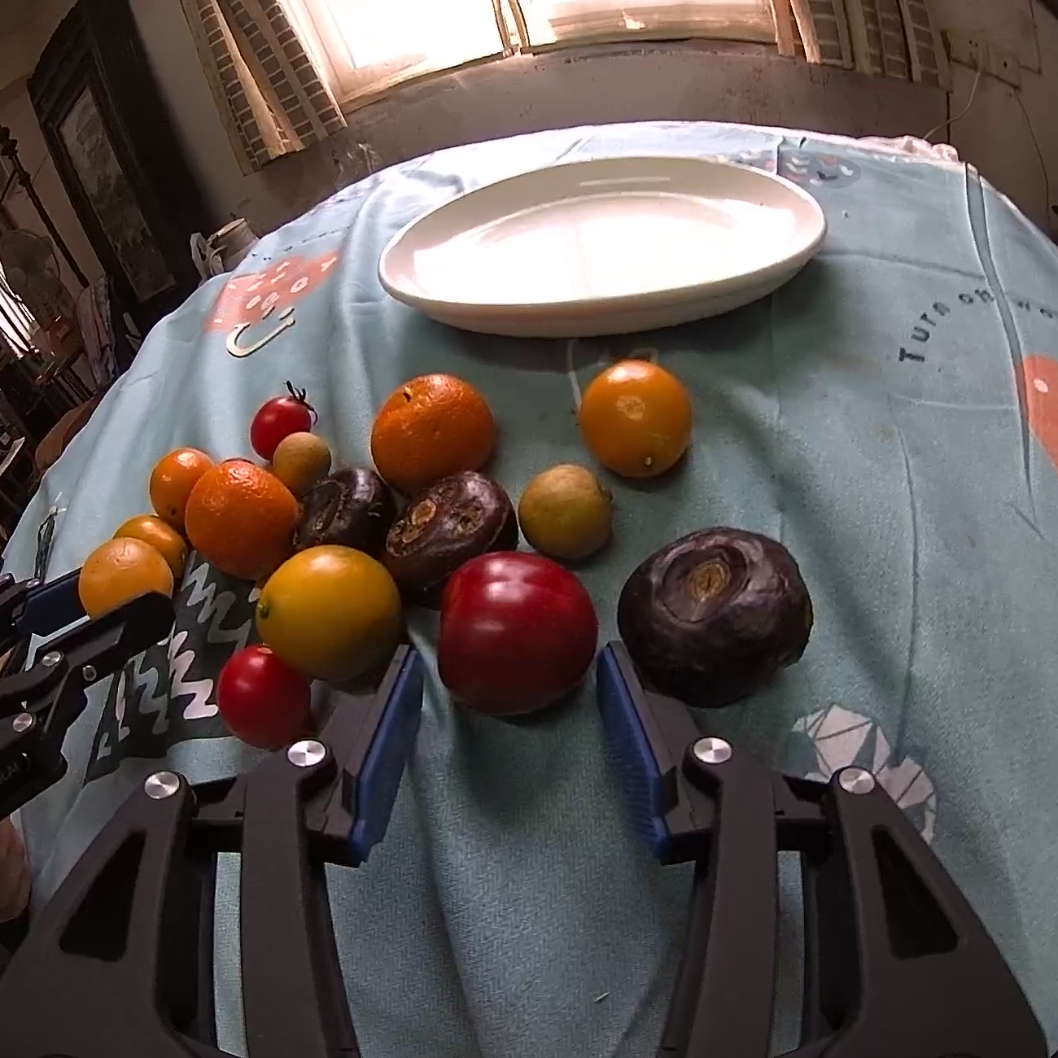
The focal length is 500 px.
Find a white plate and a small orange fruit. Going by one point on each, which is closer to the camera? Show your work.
White plate: pixel (609, 244), depth ≈ 25.6 cm
Small orange fruit: pixel (636, 413), depth ≈ 14.0 cm
Compare the depths: 14.0 < 25.6
Answer: small orange fruit
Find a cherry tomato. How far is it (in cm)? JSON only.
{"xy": [265, 710], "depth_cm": 12.1}
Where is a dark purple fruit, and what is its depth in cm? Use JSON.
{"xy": [713, 611], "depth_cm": 10.2}
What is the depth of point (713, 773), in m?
0.068
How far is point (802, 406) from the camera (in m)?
0.150
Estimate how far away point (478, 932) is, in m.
0.086
